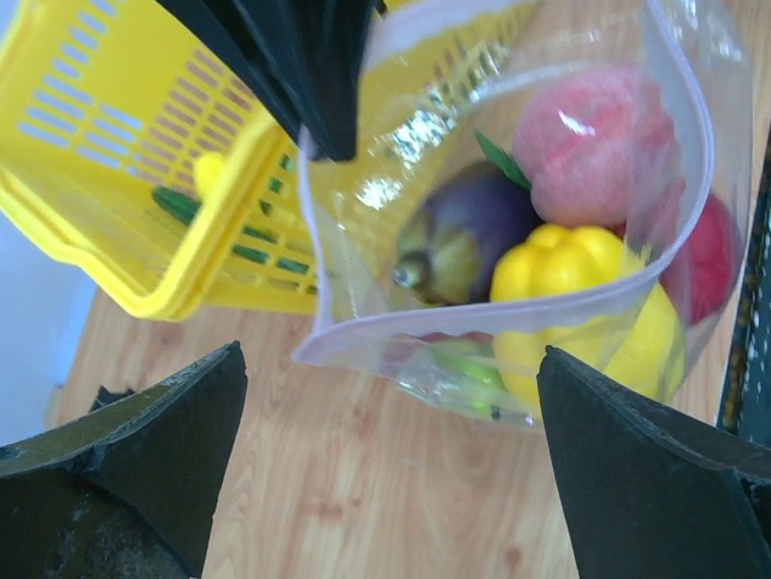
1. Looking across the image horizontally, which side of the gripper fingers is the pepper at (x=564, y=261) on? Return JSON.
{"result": "right"}
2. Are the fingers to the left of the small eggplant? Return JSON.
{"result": true}
